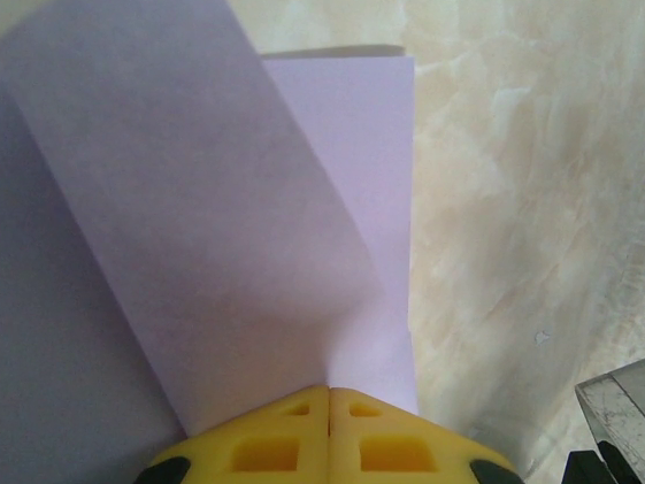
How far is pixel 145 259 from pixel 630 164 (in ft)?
0.788

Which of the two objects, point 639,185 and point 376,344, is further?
point 639,185

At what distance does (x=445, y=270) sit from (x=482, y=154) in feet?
0.105

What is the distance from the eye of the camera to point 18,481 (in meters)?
0.057

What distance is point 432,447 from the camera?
0.068 meters

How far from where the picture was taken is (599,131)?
178mm

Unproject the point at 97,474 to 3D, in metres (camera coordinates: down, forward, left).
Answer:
(0.033, 0.064, 0.032)

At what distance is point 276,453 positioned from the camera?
0.073 meters

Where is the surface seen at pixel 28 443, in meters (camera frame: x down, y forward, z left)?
(0.025, 0.056, 0.037)

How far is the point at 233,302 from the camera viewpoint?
74 millimetres

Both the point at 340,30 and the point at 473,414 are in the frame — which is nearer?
the point at 340,30

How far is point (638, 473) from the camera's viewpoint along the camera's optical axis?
0.310 ft

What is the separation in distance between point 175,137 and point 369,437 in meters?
0.054

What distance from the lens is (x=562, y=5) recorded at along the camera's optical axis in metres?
0.133

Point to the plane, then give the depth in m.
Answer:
(196, 197), 0.065 m

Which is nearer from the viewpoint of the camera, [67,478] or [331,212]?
[67,478]

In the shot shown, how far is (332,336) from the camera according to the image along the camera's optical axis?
0.093m

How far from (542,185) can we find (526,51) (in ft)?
0.152
